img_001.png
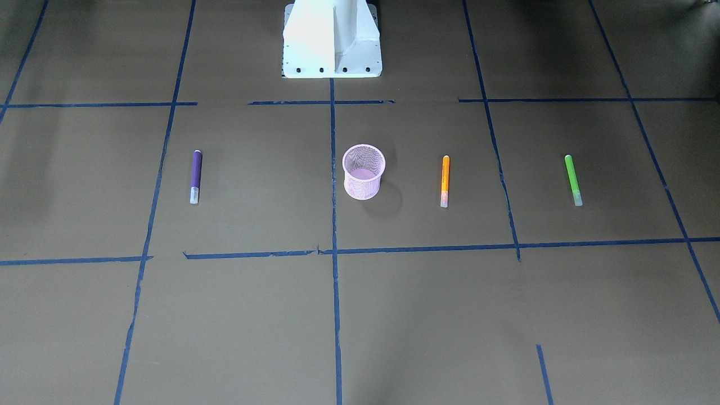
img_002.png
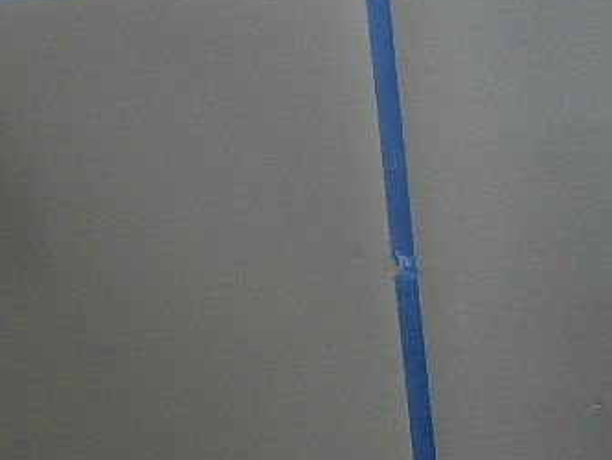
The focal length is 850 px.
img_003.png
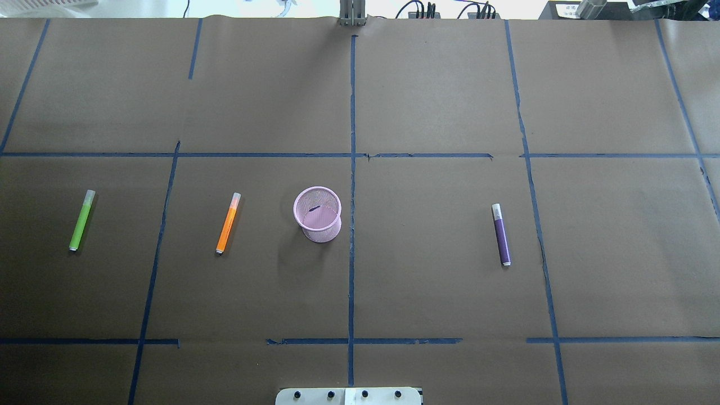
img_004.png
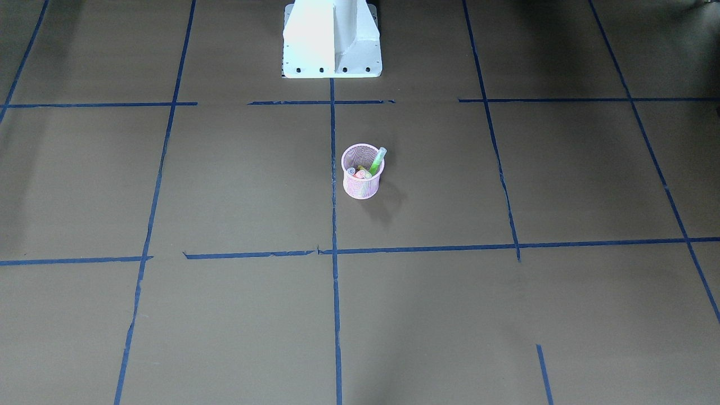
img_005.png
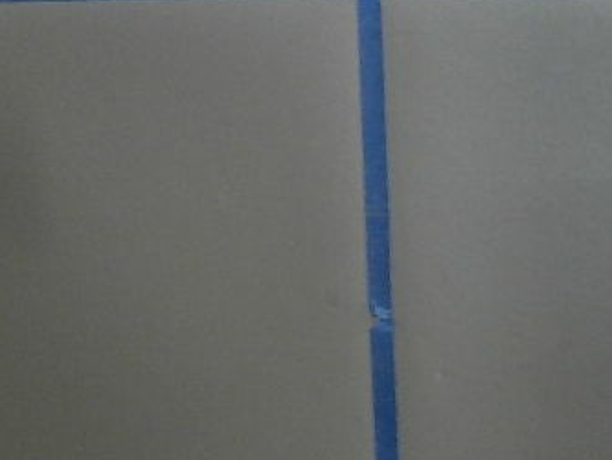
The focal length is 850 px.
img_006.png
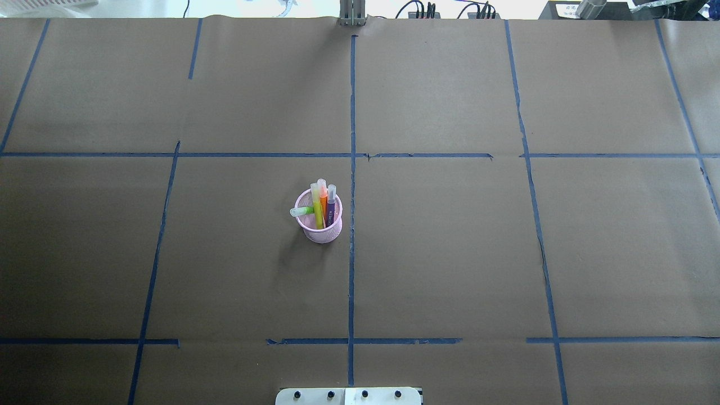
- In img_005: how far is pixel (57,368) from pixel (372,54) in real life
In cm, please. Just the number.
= 18.1
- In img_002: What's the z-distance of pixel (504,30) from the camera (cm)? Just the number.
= 35.8
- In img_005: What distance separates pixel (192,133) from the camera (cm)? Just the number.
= 35.5
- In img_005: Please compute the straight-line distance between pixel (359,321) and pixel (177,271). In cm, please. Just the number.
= 7.7
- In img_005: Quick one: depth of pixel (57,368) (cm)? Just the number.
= 36.1
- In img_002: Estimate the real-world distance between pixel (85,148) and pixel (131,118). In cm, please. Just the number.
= 2.3
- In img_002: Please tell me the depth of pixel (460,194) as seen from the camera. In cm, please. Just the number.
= 36.3
